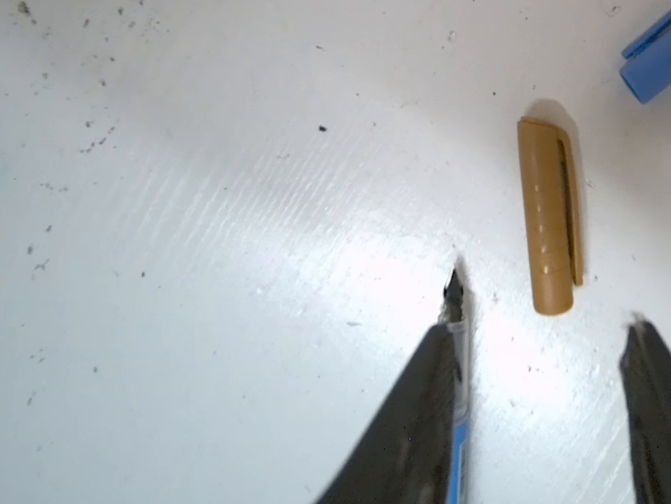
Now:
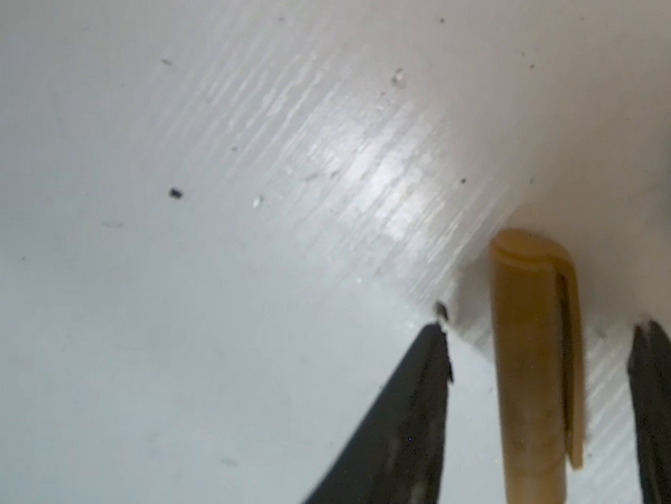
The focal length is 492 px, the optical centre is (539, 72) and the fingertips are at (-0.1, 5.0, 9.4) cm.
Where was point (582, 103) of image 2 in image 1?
[557, 35]
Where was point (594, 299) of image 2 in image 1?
[582, 161]
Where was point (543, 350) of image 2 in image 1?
[552, 197]
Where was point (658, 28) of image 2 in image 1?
out of view
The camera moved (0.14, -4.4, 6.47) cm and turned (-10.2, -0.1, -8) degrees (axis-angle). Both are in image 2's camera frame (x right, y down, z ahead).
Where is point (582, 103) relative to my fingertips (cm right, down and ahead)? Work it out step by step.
In image 1: (557, 35)
Lens distortion: small
Corrected for the turn = (557, 35) rotated by (10.2, 0.1, 8) degrees = (570, -52)
Disparity in y = -52 - 103 = -155 px
Pixels from centre = -52 - 72 = -124 px
Depth = (focal length * move down - pixels from centre * move ahead) / disparity = (492 * (-4.4) - (-124) * 6.47) / (-155) = (-2164.8 - (-802.28)) / (-155) = -1362.52 / (-155) = 8.8 cm
Right of the camera = (x - centre x) * depth / focal length = (582 - 539) * 8.8 / 492 = 0.8 cm
Down from the camera = (y - centre y) * depth / focal length = (103 - 72) * 8.8 / 492 = 0.6 cm
Offset = (right, down, depth) - fingertips = (0.8, 0.6, 8.8) - (-0.1, 5.0, 9.4) = (0.9, -4.4, -0.6) cm
Would closing now pinch that exact spot? no
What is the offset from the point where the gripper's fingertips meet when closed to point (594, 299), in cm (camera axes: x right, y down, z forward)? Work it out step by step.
In image 1: (582, 161)
Lens distortion: small
Corrected for the turn = (582, 161) rotated by (10.2, 0.1, 8) degrees = (576, 78)
Disparity in y = 78 - 299 = -221 px
Pixels from centre = 78 - 72 = 6 px
Depth = (focal length * move down - pixels from centre * move ahead) / disparity = (492 * (-4.4) - 6 * 6.47) / (-221) = (-2164.8 - 38.82) / (-221) = -2203.62 / (-221) = 10.0 cm
Right of the camera ≈ 1.1 cm
Down from the camera ≈ 4.3 cm
Offset = (right, down, depth) - fingertips = (1.1, 4.3, 10.0) - (-0.1, 5.0, 9.4) = (1.2, -0.7, 0.6) cm
Would closing now pinch that exact spot? maybe
